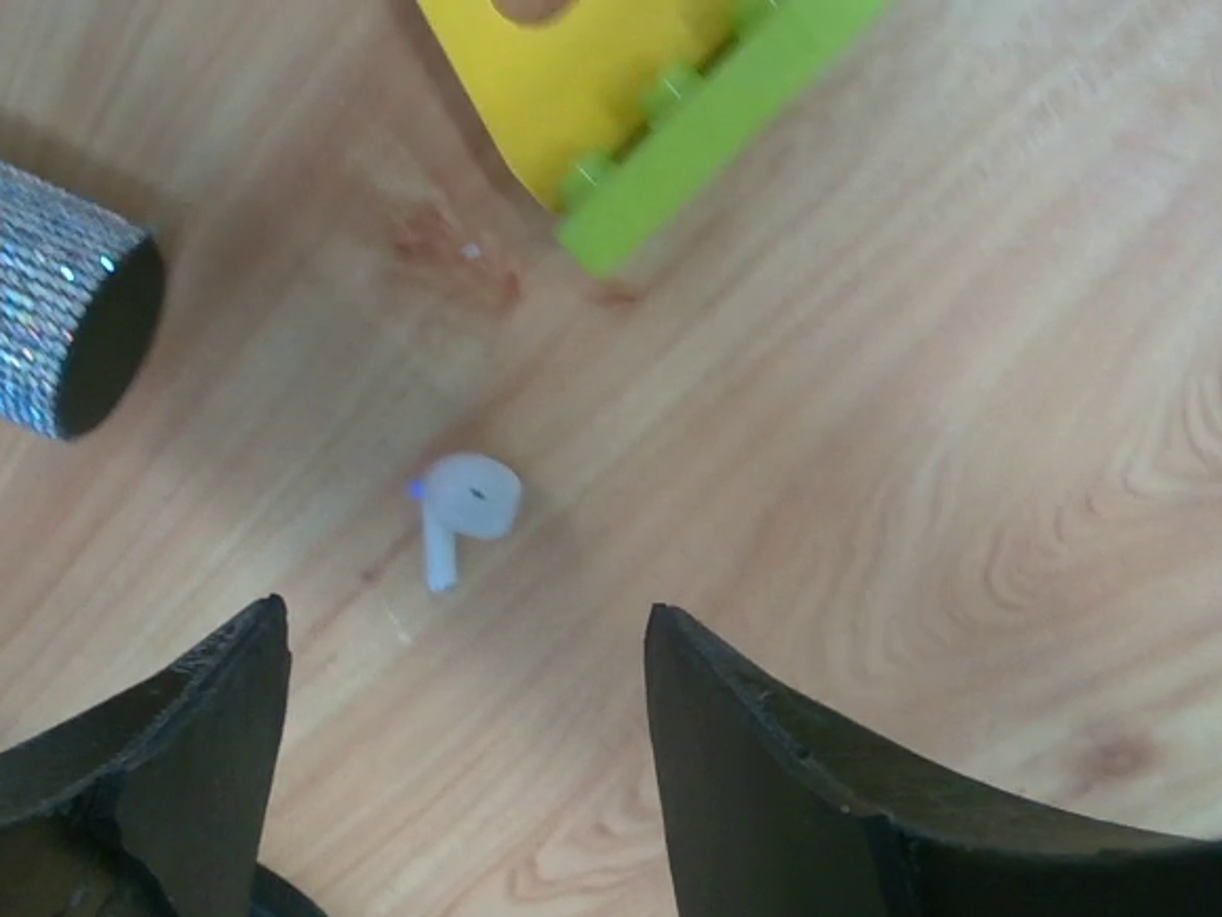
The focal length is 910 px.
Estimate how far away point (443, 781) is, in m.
0.211
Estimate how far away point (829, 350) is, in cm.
16.1
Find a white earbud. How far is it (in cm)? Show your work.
Position in the image: (470, 490)
Edge pixels: (421, 481), (479, 539)
Size in pixels = sqrt((479 - 421)^2 + (539 - 481)^2) = 82 px
Real size ≈ 1.6 cm
Distance = focal length * real size / size in pixels = 910 * 1.6 / 82 = 17.8 cm
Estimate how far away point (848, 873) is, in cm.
7.0
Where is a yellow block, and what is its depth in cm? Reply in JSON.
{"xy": [557, 74], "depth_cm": 13.4}
